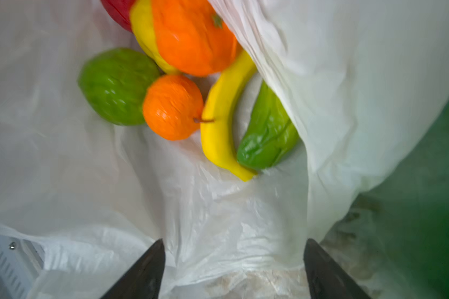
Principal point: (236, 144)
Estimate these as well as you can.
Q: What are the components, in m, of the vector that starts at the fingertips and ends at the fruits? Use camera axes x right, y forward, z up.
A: (-0.051, 0.059, 0.081)
